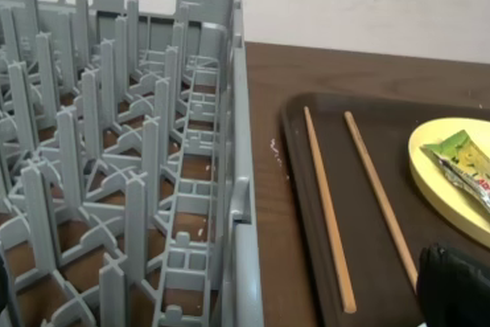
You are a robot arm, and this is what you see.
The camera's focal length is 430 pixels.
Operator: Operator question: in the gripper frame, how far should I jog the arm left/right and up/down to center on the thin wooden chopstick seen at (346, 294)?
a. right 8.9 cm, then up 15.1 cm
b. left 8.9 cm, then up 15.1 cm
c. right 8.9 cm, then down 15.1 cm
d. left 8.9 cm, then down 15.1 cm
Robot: c
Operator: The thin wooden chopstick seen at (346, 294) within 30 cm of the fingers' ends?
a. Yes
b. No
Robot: a
